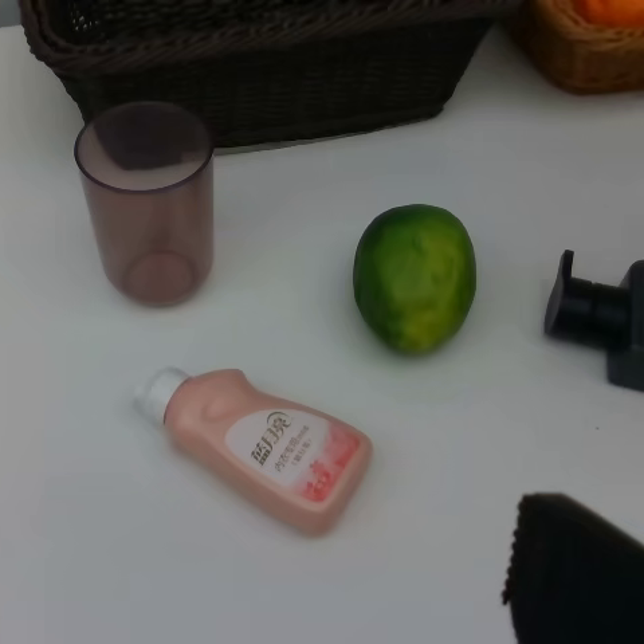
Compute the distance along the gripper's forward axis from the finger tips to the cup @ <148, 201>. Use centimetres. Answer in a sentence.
In the gripper's forward direction, the gap from the tips to the cup @ <148, 201> measures 27.9 cm.

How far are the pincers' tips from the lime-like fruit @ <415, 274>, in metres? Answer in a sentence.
The lime-like fruit @ <415, 274> sits 0.304 m from the gripper's fingertips.

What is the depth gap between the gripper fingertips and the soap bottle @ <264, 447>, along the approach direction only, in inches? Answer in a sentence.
Counting only the direction the gripper points, the soap bottle @ <264, 447> is ahead of the jaw tips by 8.7 in.

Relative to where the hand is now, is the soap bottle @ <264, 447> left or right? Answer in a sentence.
Relative to the gripper, the soap bottle @ <264, 447> is on the right.

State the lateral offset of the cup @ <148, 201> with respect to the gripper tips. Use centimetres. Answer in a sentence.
To line the gripper up with the cup @ <148, 201>, it needs to move 3.7 cm to the left.

